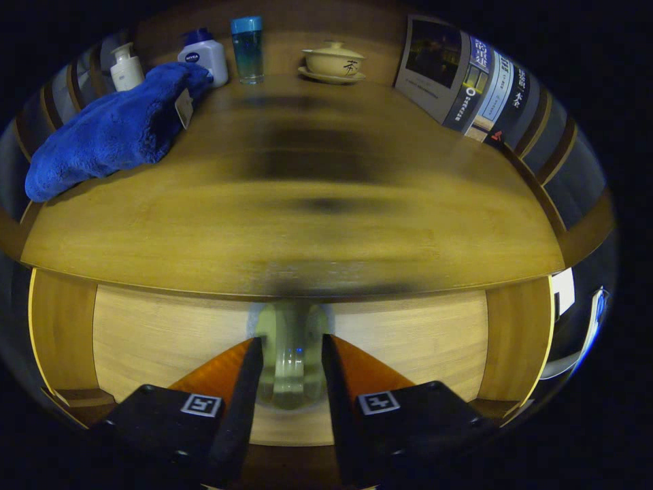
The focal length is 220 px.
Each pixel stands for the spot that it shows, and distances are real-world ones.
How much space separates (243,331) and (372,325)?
107mm

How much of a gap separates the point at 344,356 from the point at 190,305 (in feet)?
0.438

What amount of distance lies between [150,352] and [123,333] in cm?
4.0

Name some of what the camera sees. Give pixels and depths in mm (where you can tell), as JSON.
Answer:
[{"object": "open drawer", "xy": [178, 333], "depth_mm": 140}, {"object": "countertop", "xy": [287, 224]}, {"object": "pale bottle", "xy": [290, 361]}]

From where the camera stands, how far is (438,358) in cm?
16.5

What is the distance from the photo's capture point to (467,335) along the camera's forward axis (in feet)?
0.586

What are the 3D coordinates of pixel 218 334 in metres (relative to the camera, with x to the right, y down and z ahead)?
(-0.086, 0.085, 0.149)

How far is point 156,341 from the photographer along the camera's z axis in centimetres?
13.0

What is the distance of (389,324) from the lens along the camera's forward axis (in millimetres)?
173

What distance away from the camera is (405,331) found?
173 millimetres

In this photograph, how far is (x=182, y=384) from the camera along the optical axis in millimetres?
63

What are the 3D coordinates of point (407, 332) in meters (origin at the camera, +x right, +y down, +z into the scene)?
(0.076, 0.088, 0.173)

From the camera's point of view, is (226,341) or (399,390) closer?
(399,390)

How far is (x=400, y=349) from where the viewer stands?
0.544 feet

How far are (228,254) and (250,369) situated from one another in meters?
0.098

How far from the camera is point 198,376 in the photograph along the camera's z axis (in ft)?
0.245

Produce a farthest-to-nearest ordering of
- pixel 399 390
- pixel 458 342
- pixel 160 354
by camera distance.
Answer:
pixel 458 342 > pixel 160 354 > pixel 399 390

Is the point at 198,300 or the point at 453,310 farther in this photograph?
the point at 453,310
